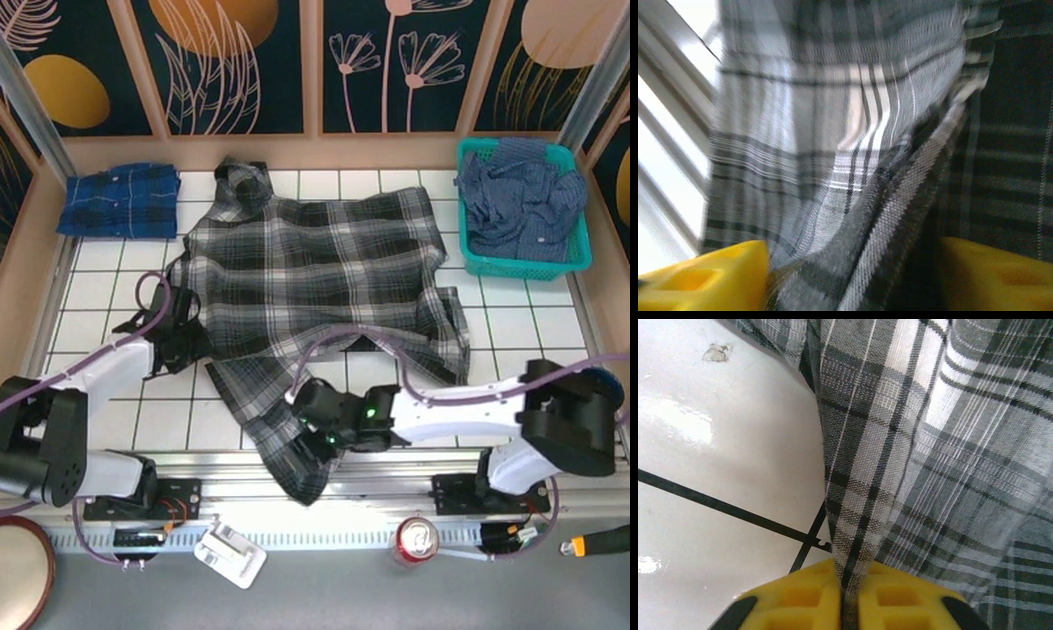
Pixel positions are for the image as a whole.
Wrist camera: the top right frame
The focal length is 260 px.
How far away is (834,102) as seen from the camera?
10.9cm

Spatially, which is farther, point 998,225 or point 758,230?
point 758,230

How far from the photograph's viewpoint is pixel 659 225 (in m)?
0.144

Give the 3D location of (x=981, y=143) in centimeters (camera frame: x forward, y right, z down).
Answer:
(9.2, 4.9, -0.5)

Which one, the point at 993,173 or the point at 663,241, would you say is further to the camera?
the point at 663,241

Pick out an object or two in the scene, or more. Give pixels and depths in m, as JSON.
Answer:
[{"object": "shirt", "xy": [832, 130], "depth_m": 0.110}]

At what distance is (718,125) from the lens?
0.121 metres

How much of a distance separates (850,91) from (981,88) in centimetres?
4.9

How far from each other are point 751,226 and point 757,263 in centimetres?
4.0

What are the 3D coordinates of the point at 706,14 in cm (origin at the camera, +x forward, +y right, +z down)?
(12.7, -6.9, -7.2)

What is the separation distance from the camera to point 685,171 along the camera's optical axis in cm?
13.6

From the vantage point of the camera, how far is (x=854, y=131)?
0.352 feet

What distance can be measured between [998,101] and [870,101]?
4.6cm

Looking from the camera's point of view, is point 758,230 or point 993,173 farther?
point 758,230

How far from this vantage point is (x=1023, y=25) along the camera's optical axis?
0.085 m

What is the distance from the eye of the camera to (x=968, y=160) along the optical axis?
94mm

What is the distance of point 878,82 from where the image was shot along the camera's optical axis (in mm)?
103

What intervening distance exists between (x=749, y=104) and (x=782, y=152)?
28mm
